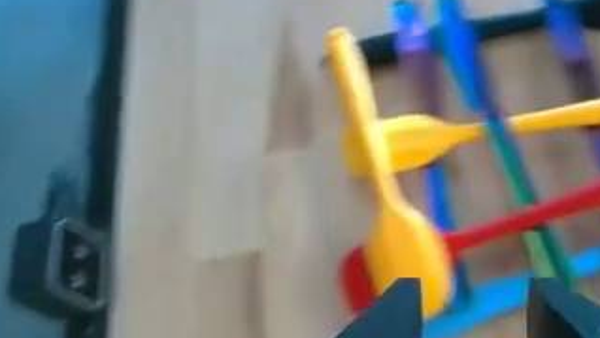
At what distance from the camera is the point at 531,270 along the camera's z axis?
1.073 feet

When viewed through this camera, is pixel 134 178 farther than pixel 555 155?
Yes

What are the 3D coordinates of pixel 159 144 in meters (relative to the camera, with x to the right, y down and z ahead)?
(-0.093, -0.016, 0.448)

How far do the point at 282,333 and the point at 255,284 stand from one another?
3.6 cm

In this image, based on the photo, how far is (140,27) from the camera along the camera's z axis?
1.674 ft

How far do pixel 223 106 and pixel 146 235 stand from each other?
103mm

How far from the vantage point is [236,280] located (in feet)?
1.25

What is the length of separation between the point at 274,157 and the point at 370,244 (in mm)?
109

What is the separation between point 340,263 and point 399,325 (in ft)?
0.95

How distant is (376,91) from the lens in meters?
0.42

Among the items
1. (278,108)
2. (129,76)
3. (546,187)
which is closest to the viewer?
(546,187)

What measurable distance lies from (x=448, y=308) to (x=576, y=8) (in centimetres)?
23.7

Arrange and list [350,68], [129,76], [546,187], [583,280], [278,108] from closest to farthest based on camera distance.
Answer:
[583,280]
[546,187]
[350,68]
[278,108]
[129,76]

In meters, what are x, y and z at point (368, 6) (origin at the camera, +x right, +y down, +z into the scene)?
(0.053, -0.122, 0.464)

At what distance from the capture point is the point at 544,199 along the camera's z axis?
13.82 inches

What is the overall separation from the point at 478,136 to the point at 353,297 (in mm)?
123

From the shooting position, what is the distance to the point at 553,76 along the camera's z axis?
39.1 cm

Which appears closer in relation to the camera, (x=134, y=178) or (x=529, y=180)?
(x=529, y=180)

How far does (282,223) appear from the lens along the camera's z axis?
39.2 cm

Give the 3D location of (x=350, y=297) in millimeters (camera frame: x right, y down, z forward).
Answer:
(28, 70, 335)

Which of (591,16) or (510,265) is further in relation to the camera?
(591,16)

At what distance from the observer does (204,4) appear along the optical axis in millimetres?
507

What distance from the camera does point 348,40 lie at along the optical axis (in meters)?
0.41
